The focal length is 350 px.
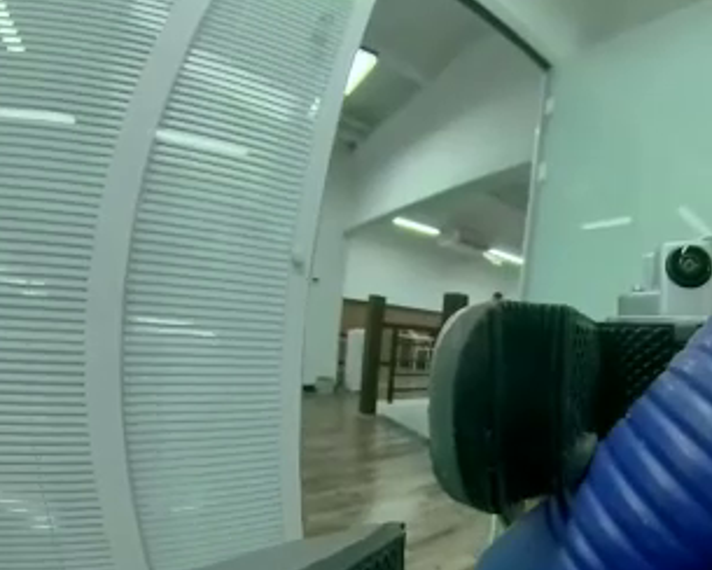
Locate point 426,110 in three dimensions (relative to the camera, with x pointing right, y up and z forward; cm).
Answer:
(63.8, 188.8, 370.5)

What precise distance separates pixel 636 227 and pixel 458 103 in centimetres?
260.3

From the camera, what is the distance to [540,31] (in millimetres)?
1433

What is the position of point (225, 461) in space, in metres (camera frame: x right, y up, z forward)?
(-0.395, -0.470, 0.968)

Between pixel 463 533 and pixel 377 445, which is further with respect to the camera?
pixel 377 445

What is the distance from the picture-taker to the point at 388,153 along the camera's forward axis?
4.363 m

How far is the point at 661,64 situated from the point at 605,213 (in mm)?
692

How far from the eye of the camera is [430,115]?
3599 mm

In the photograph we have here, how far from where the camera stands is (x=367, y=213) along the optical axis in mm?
4679

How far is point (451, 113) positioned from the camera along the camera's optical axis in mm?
3247

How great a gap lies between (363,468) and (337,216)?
3.712m

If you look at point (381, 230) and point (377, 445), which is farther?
point (381, 230)

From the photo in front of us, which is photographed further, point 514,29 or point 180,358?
point 514,29

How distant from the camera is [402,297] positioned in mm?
4792

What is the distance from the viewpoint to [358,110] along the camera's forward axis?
4.596 metres

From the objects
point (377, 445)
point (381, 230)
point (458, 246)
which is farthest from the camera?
point (381, 230)

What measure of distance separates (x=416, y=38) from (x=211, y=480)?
149.89 inches

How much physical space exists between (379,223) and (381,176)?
1.875 ft

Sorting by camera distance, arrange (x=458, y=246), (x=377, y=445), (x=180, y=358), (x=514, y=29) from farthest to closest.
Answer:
1. (x=458, y=246)
2. (x=377, y=445)
3. (x=514, y=29)
4. (x=180, y=358)

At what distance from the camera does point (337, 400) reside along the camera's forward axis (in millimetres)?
4819

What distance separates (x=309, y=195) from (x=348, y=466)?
226.8 cm

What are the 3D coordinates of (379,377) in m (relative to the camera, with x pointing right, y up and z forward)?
(0.262, -1.176, 4.531)

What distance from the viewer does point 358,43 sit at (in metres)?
1.131
